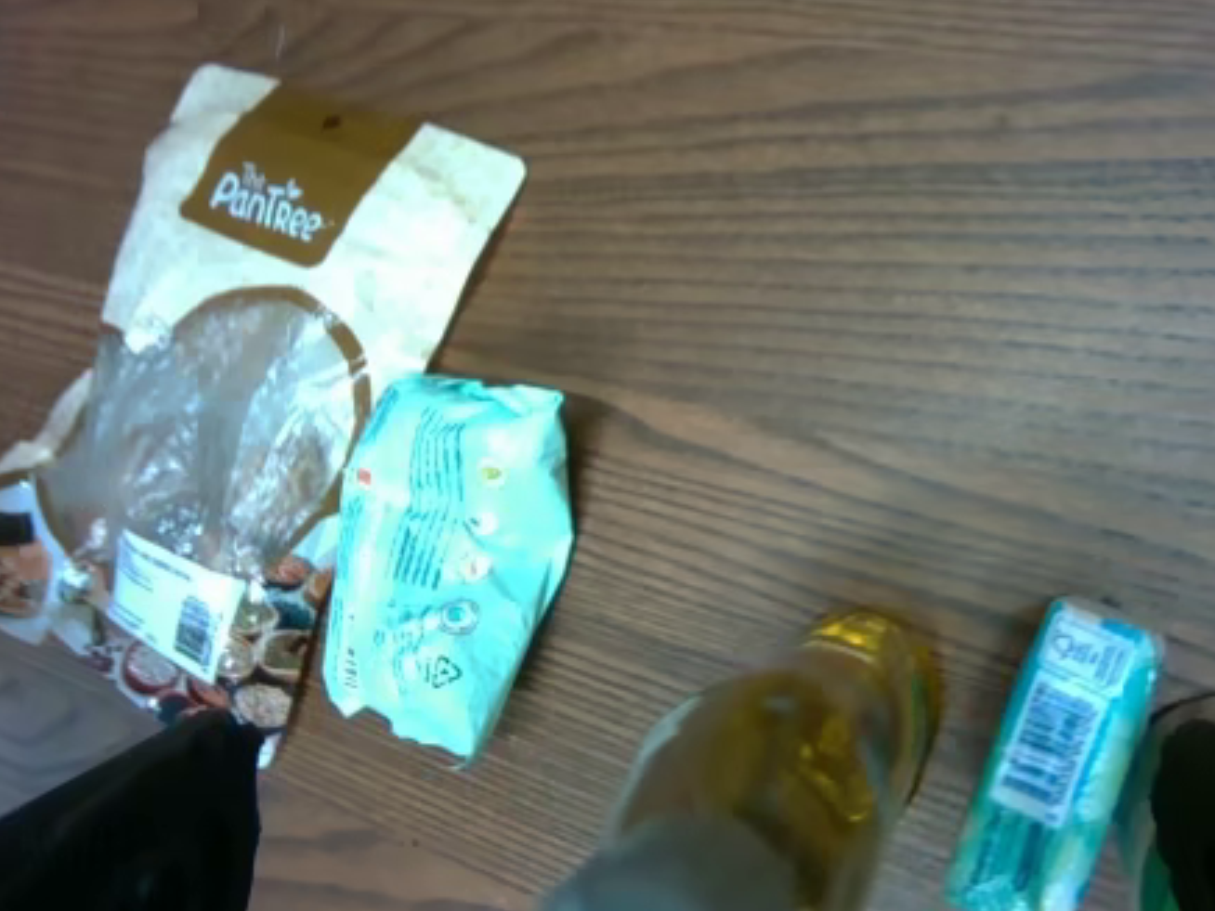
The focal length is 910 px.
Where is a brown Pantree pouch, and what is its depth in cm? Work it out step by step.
Pixel: (321, 210)
Edges: (89, 657), (332, 104)
Size in pixels = √((332 − 89)² + (657 − 104)²) = 604 px
Actual size ≈ 21.4 cm
Distance from the camera = focal length × actual size / size in pixels = 910 × 21.4 / 604 = 32.2 cm
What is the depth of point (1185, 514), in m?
0.24
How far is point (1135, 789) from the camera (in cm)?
20.4
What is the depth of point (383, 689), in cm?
27.4
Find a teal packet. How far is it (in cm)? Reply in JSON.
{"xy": [1082, 695], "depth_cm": 19.7}
